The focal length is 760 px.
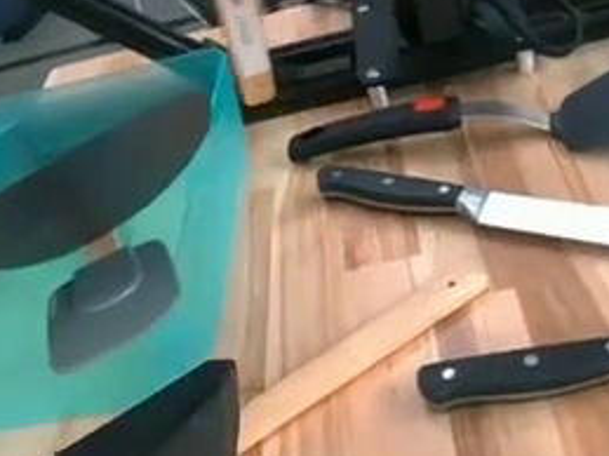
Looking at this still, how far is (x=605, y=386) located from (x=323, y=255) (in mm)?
180

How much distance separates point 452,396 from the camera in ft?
1.08

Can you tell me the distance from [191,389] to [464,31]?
48.9 cm

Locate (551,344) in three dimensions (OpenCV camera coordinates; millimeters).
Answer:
(117, 55, 349)

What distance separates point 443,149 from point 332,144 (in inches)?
2.90

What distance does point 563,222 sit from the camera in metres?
0.40

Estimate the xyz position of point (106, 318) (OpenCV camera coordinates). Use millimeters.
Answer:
(-85, 40, 339)

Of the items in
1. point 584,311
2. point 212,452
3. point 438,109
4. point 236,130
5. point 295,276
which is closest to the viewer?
point 212,452

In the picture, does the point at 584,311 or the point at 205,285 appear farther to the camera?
the point at 205,285

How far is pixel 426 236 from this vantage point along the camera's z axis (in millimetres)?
430

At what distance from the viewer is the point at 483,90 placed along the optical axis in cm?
52.7

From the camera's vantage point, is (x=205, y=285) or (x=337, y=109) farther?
(x=337, y=109)

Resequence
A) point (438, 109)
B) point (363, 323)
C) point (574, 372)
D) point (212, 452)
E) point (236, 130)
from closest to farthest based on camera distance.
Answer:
point (212, 452), point (574, 372), point (363, 323), point (438, 109), point (236, 130)

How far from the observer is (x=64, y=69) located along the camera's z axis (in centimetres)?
75.5

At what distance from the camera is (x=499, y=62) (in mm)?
534

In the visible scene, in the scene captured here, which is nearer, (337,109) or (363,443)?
(363,443)

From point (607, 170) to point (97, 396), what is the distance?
1.002ft

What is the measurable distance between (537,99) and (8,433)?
0.38 meters

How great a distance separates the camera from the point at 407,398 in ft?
1.15

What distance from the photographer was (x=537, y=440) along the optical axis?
1.027 feet

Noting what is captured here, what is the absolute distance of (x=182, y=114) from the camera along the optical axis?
0.38 m

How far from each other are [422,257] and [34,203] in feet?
0.66

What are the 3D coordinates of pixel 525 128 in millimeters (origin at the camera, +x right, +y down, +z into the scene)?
(143, -64, 480)
